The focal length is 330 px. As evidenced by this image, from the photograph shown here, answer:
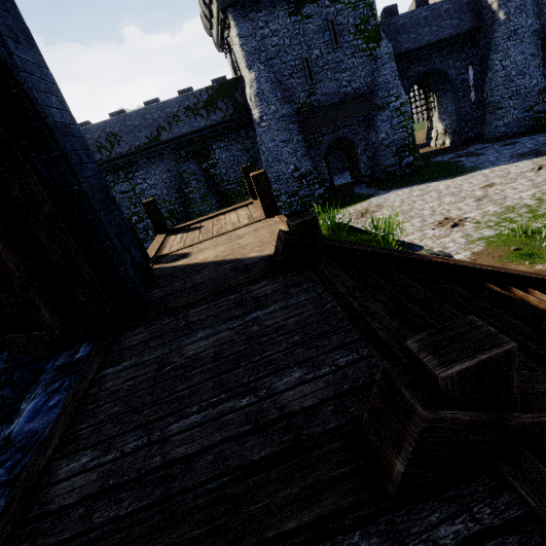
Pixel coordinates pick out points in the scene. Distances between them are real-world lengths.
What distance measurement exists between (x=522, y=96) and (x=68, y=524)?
112ft

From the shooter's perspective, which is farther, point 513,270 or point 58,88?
point 513,270

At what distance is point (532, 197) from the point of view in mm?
13184

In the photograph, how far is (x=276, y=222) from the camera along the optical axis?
21.6 feet

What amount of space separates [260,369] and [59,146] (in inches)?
130

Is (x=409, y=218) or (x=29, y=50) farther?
(x=409, y=218)

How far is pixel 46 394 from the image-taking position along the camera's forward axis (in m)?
3.48

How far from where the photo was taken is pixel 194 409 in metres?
2.53

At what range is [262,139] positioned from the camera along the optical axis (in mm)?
23440

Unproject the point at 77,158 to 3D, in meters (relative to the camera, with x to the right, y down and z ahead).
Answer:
(-2.66, -1.57, 4.51)

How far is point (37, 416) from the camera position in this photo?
3.20 meters

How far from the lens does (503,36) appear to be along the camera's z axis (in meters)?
24.0

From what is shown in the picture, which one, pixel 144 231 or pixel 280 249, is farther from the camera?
pixel 144 231

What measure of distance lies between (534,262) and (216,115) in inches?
900

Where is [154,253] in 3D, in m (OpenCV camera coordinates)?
(-2.78, -0.48, 7.82)

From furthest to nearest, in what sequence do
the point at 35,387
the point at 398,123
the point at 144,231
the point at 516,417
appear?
the point at 144,231 → the point at 398,123 → the point at 35,387 → the point at 516,417

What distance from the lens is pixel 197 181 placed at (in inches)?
1017

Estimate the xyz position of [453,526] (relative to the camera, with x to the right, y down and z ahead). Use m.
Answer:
(0.75, 1.05, 1.38)

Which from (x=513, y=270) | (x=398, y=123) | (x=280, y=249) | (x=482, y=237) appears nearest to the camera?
(x=280, y=249)

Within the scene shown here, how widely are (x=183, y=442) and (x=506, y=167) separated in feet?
71.4

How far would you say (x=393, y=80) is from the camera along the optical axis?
23.3 meters

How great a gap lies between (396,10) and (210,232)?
1273 inches

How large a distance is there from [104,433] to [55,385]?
137cm
